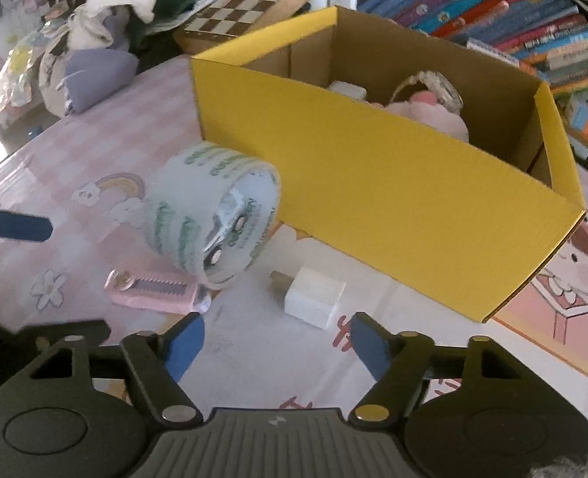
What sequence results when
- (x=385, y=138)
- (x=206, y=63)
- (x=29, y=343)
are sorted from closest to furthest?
(x=29, y=343) → (x=385, y=138) → (x=206, y=63)

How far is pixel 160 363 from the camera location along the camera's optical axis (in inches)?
2.92

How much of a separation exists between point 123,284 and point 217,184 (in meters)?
0.098

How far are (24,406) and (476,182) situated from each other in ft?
0.582

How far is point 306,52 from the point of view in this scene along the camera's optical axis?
11.28 inches

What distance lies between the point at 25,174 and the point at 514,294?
18.98 inches

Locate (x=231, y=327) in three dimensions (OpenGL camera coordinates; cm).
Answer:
(-3.9, -5.5, -19.8)

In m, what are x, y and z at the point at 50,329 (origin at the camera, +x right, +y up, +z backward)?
(-0.112, -0.042, -0.117)

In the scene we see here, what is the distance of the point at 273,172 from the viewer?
19.7 centimetres

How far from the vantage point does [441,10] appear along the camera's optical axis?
1.346ft

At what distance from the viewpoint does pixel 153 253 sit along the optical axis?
0.230 metres

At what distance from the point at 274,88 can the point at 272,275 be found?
0.121 meters

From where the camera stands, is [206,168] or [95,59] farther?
[95,59]

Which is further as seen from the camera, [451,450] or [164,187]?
[164,187]

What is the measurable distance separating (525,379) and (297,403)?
0.452 feet

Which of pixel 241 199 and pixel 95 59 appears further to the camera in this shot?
pixel 95 59

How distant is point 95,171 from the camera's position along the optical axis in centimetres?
28.8

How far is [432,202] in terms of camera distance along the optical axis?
0.159 m

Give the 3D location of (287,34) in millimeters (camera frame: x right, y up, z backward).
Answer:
(-3, 177, -246)

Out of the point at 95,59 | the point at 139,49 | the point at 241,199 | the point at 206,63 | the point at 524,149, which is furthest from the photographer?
the point at 139,49

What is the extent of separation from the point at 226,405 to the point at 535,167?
0.272 meters

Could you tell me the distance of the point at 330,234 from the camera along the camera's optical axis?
0.747ft

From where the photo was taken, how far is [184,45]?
18.04 inches
